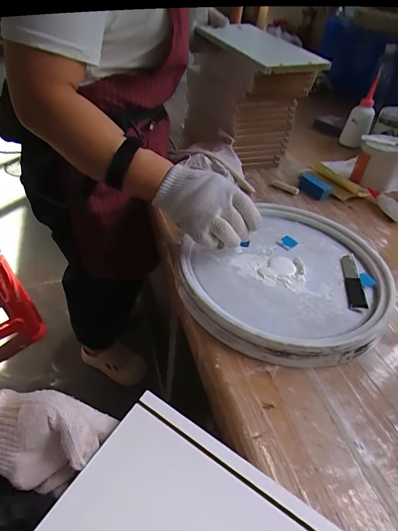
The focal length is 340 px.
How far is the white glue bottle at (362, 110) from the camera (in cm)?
84.2
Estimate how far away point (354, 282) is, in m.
0.47
